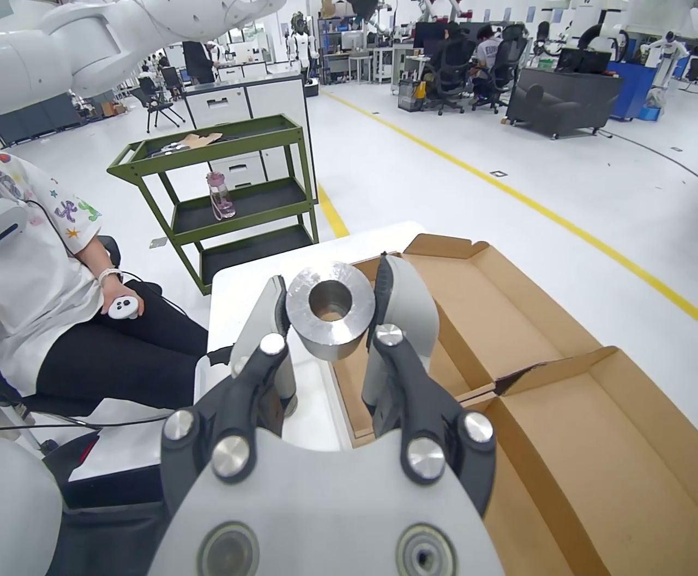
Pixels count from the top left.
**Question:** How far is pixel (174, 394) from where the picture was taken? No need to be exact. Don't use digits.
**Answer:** Two feet

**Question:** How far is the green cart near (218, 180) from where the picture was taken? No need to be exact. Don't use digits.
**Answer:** Four feet

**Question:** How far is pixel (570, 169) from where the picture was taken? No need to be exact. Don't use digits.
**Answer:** Seven feet

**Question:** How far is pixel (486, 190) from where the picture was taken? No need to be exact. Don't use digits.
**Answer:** Seven feet

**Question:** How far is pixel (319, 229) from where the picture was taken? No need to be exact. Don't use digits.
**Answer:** Six feet

